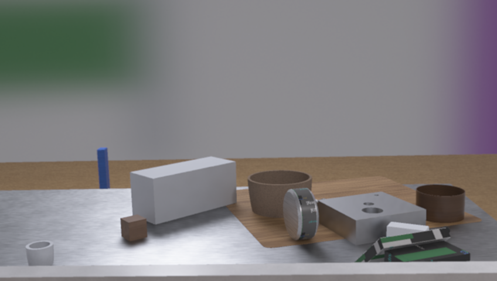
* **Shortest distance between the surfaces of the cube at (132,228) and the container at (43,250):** 13.0 centimeters
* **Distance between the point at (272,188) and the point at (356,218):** 19.3 centimeters
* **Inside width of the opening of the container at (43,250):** 3.1 centimeters
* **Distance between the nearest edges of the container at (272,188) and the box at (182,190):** 3.9 centimeters
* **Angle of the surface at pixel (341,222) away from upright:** 0 deg
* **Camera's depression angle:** 10 deg
